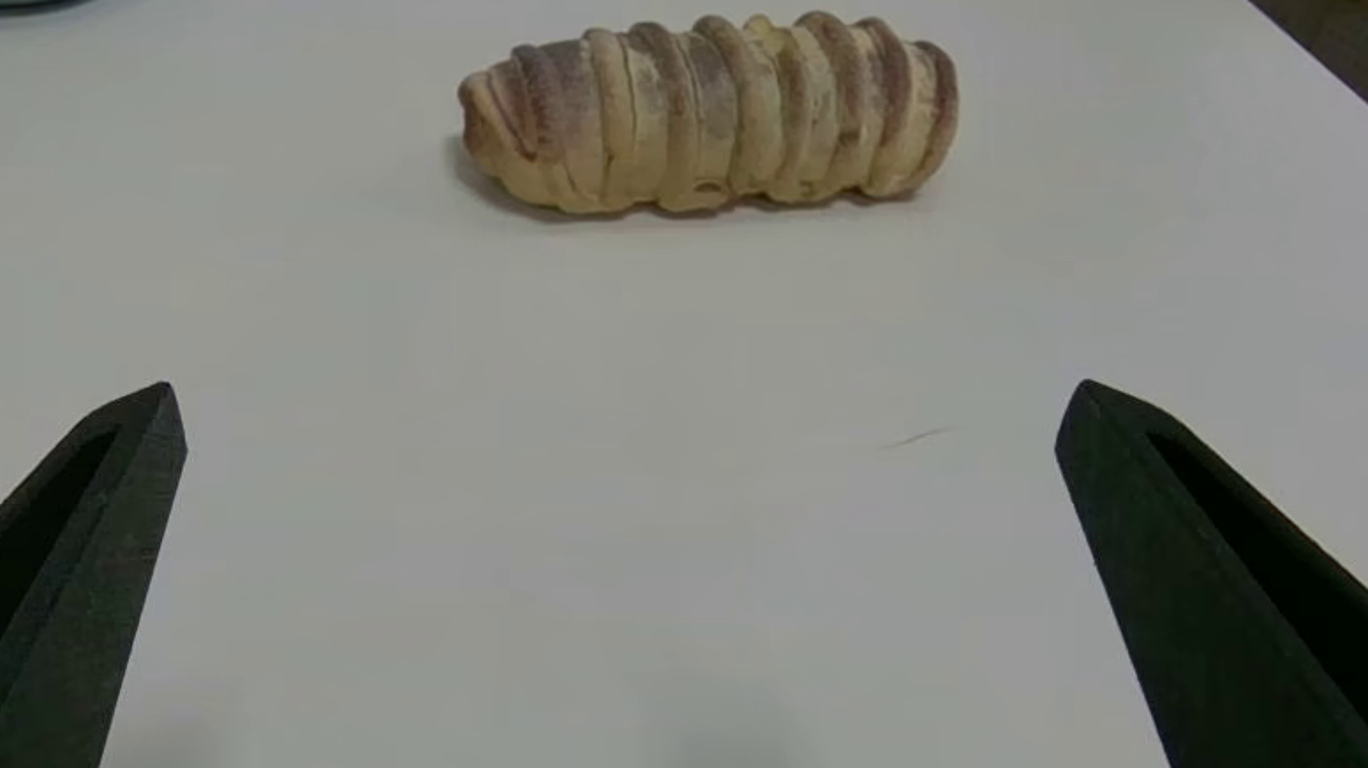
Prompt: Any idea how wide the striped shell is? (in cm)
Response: I'd estimate 5.6 centimetres.

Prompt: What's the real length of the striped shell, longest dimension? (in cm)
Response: It comes to about 14.5 centimetres.

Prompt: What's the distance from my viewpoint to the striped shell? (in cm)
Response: Looks like 32.6 centimetres.

